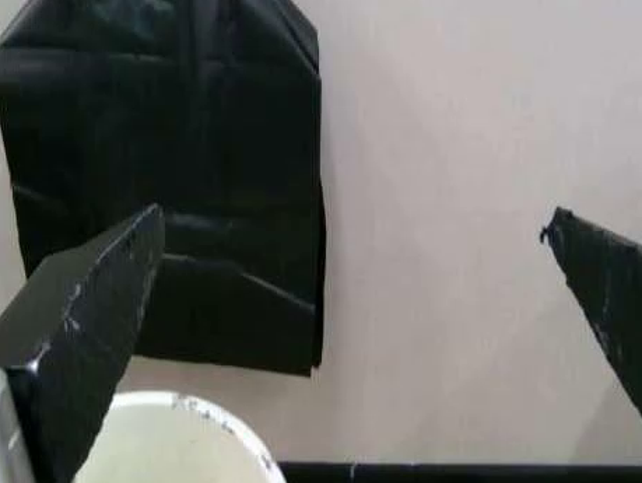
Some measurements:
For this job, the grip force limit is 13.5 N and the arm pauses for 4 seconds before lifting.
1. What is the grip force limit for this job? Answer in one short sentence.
The grip force limit is 13.5 N.
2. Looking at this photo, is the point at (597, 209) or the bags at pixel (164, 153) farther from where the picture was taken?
the point at (597, 209)
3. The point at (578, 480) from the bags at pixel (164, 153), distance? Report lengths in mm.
608 mm
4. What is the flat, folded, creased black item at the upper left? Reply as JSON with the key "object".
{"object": "black plastic bag"}
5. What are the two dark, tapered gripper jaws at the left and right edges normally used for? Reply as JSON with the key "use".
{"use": "grasping and holding objects"}
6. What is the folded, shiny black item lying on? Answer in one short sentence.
It is lying on a pale, flat surface.
